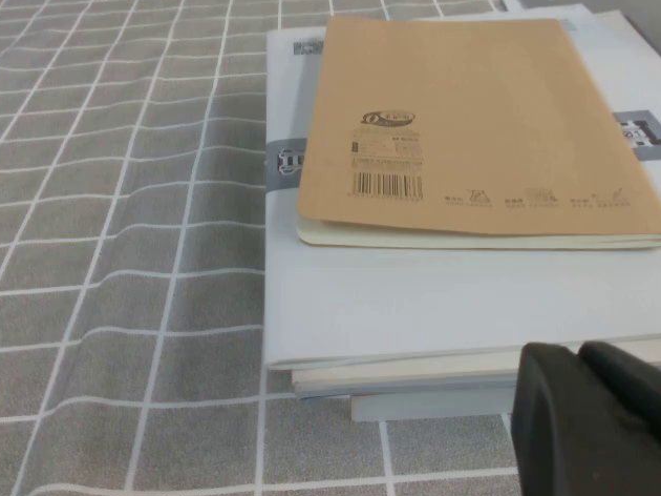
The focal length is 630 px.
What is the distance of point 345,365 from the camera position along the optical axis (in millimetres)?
217

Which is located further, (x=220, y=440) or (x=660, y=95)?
(x=660, y=95)

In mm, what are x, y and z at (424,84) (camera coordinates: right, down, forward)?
(49, -85, 335)

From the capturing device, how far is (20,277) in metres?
0.338

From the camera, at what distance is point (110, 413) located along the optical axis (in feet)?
0.873

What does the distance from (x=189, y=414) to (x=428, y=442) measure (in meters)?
0.098

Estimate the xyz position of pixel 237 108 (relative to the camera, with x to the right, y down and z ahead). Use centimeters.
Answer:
(-6.8, -10.1, 46.4)

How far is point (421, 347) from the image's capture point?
0.217m

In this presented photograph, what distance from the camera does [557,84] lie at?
0.333m

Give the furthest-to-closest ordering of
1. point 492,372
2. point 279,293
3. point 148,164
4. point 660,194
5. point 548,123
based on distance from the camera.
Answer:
point 148,164
point 548,123
point 660,194
point 279,293
point 492,372

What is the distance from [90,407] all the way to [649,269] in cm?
23.0

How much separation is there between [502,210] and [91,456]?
189 millimetres

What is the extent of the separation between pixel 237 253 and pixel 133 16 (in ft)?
1.297

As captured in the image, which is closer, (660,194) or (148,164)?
(660,194)

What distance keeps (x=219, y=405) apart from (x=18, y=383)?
9.5cm

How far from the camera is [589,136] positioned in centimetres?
29.4

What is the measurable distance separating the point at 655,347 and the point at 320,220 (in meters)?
0.126

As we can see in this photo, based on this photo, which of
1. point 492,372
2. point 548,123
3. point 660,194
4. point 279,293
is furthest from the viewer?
point 548,123

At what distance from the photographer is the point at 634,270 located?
0.787ft

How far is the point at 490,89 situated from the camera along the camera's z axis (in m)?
0.330

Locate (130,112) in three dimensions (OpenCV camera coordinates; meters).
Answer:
(-0.147, -0.099, 0.470)

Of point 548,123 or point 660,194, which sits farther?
point 548,123

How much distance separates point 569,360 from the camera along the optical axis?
0.341 feet
